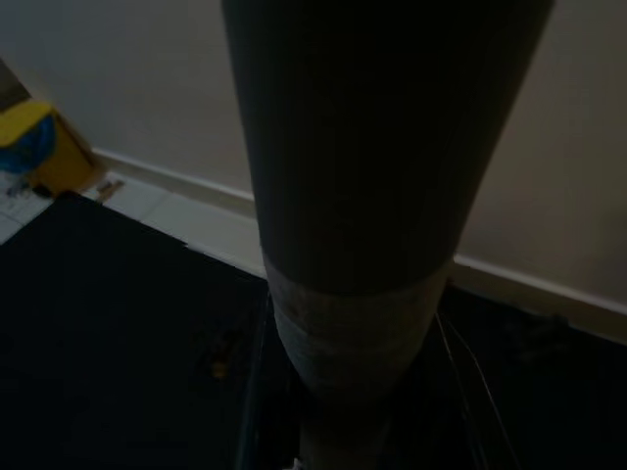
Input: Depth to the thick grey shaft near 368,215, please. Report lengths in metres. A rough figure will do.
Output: about 0.05 metres
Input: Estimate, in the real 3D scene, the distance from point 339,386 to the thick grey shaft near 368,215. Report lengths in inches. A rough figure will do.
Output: about 1 inch
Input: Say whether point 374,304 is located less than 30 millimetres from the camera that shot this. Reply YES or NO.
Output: NO
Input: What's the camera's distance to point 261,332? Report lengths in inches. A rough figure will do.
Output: about 3 inches
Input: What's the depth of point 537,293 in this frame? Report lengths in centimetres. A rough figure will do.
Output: about 79 centimetres
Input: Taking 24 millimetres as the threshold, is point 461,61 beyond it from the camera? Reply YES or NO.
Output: YES
